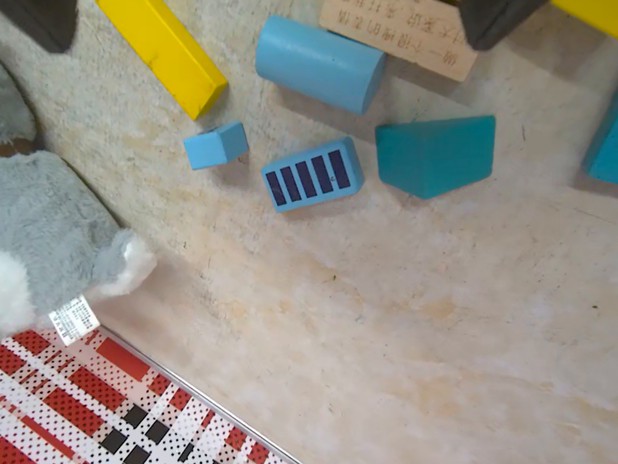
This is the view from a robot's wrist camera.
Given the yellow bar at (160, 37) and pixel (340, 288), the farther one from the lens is pixel (340, 288).
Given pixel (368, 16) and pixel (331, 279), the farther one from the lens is pixel (331, 279).
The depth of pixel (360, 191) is 9.9 in.
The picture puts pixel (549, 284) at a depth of 9.2 in.
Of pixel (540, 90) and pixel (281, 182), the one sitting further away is pixel (281, 182).
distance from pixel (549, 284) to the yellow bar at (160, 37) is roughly 10.2 in
